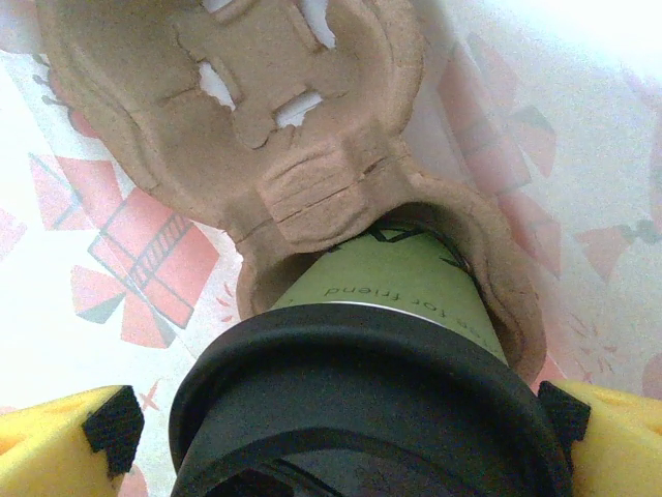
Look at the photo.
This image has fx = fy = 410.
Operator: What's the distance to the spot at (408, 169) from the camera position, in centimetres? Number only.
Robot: 13.6
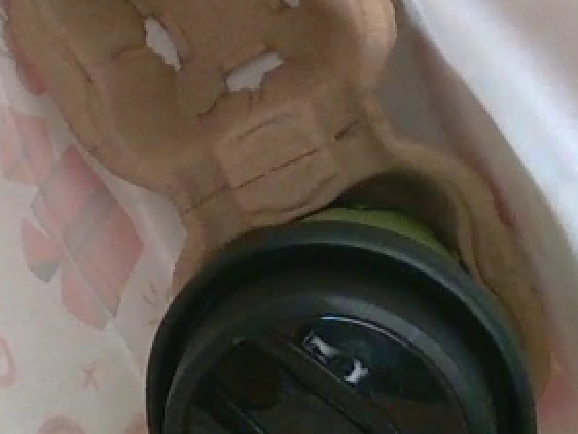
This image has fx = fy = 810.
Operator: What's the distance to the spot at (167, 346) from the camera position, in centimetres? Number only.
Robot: 18.7
